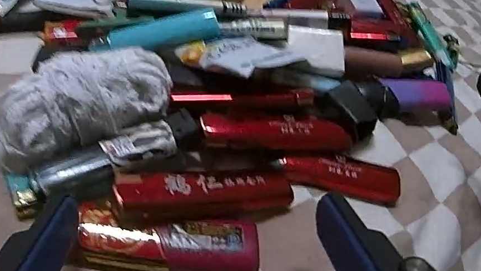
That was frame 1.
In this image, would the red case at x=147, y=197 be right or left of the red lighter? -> Left
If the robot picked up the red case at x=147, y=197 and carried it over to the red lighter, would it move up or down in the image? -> Up
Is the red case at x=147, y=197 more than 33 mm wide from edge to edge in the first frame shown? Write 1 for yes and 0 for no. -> 0
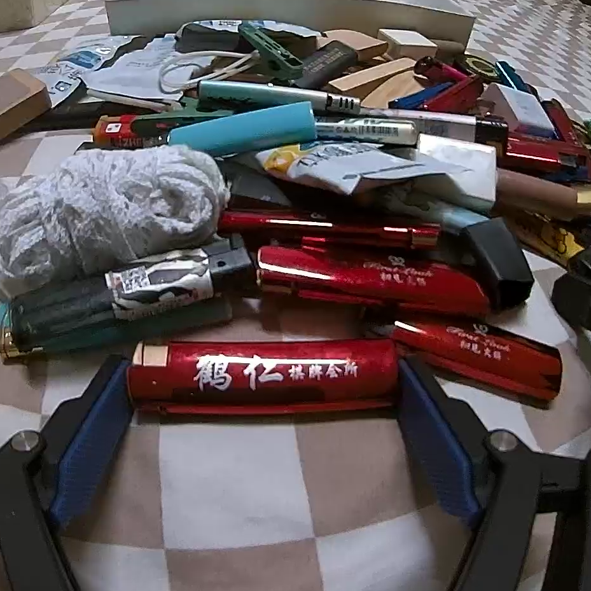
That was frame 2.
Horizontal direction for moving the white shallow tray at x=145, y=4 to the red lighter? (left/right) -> Right
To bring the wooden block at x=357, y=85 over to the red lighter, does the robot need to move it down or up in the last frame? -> Down
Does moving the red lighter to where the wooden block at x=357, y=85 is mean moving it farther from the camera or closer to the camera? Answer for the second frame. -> Farther
